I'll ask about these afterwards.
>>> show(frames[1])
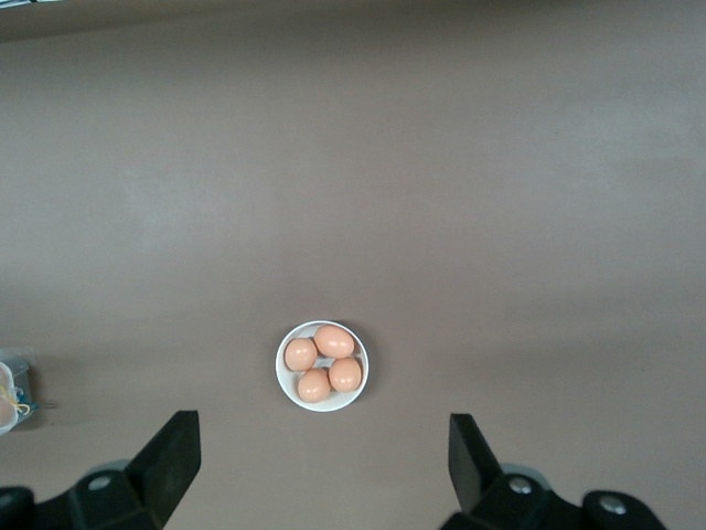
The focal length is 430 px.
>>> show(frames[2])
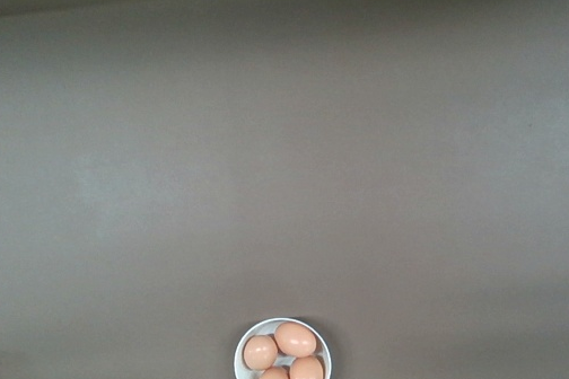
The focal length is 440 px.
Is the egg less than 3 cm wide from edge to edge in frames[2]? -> No.
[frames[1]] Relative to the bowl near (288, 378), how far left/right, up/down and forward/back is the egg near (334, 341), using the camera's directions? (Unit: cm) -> Right by 6.1 cm, up by 5.1 cm, back by 2.0 cm.
